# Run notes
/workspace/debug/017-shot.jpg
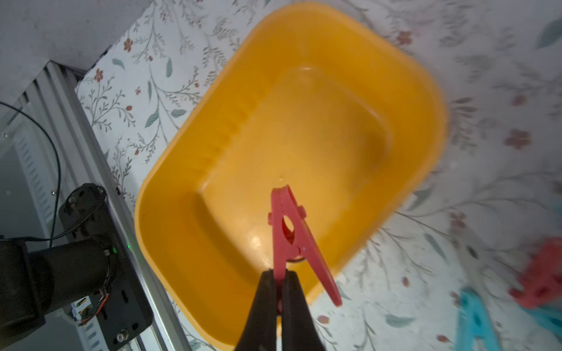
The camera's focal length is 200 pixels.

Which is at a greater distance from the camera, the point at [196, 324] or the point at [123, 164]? The point at [123, 164], it's more distant.
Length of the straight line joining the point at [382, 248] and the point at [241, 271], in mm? Looks like 143 millimetres.
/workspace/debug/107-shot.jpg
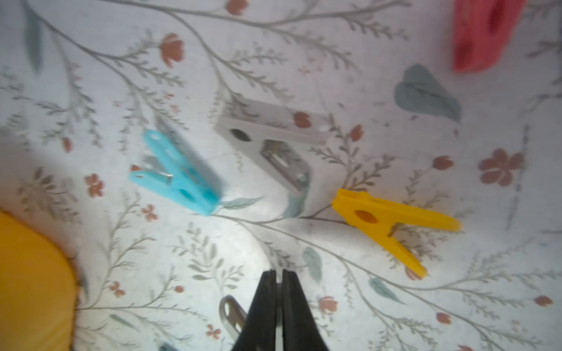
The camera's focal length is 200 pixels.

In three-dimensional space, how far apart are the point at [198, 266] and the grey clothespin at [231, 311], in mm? Around 36 millimetres.
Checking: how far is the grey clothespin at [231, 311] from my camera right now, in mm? Estimated at 134 millimetres.
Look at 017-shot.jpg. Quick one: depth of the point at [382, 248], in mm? That's 186 millimetres.
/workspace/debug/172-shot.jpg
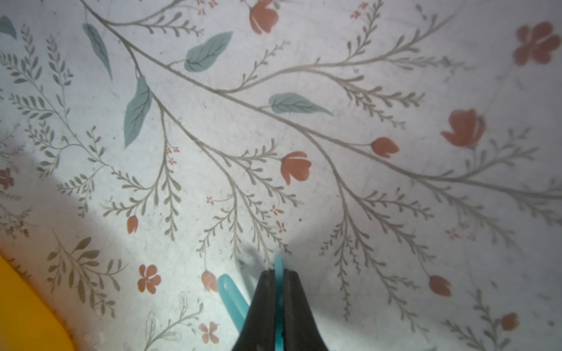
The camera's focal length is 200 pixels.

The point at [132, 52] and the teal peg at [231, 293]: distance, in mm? About 142 millimetres.
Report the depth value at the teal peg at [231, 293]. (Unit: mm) 103 millimetres, roughly.
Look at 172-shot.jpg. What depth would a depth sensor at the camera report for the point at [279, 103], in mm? About 100 millimetres from the camera.
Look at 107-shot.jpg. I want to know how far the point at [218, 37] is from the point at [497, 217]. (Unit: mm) That's roughly 161 millimetres.
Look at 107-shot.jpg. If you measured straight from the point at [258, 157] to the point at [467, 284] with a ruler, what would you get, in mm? Roughly 126 millimetres.
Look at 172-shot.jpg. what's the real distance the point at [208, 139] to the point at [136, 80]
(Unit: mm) Just about 58 millimetres.
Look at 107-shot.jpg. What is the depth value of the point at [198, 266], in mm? That's 135 millimetres.
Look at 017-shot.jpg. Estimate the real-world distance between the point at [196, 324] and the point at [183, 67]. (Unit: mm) Roughly 269 millimetres in a straight line.
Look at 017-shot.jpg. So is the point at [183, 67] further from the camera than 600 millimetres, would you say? No
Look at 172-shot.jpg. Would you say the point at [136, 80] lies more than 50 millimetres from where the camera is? Yes
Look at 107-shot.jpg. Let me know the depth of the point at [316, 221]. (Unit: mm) Estimated at 112 millimetres.
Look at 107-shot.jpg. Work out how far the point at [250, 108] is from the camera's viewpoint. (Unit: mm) It's roughly 106 millimetres from the lens.
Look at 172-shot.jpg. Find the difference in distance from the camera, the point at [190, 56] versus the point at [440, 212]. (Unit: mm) 23 millimetres more distance.
